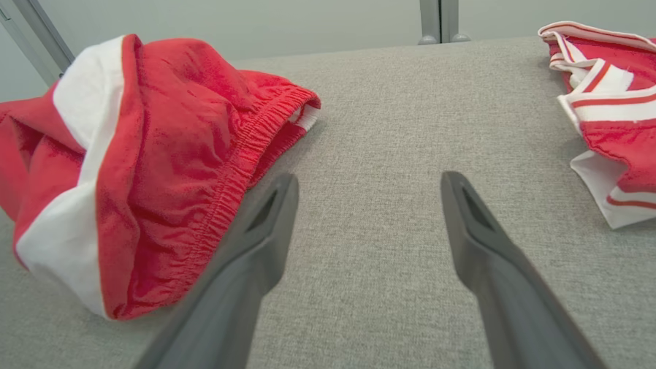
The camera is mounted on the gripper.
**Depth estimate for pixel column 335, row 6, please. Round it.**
73 cm

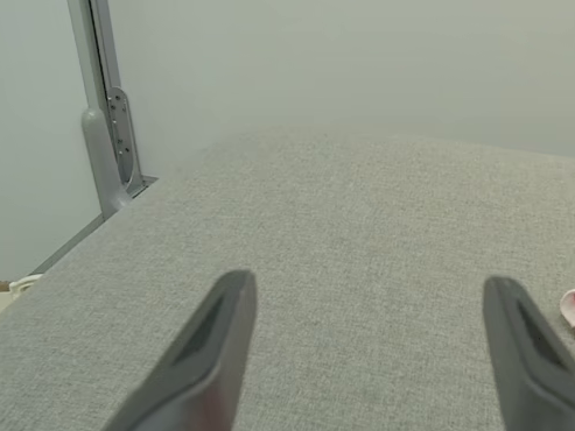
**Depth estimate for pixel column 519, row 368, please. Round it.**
8 cm

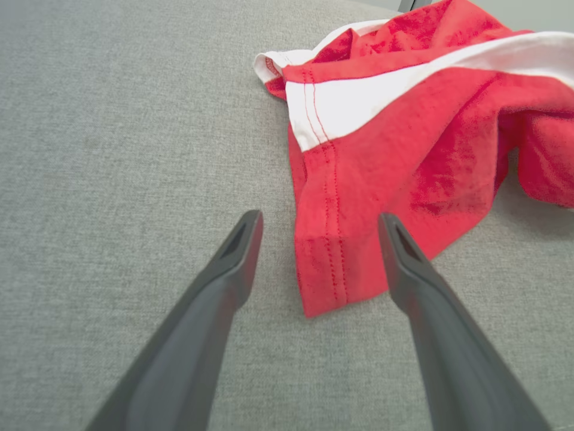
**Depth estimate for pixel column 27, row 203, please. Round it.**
14 cm

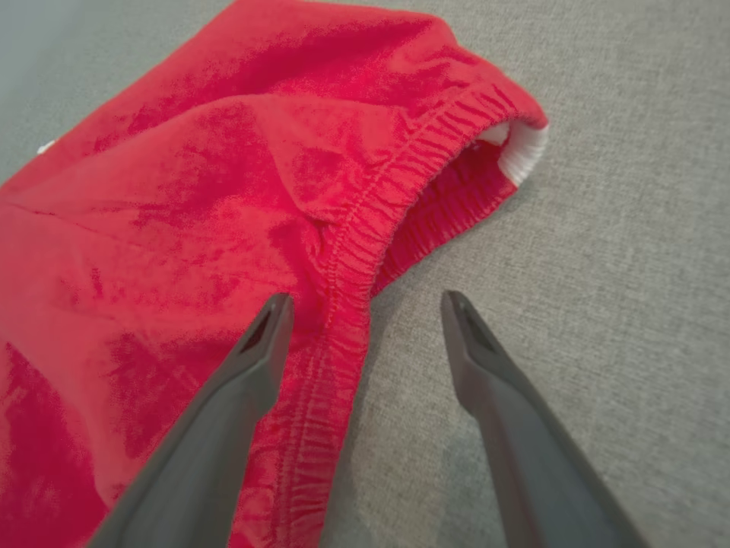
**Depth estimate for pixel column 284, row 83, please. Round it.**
14 cm

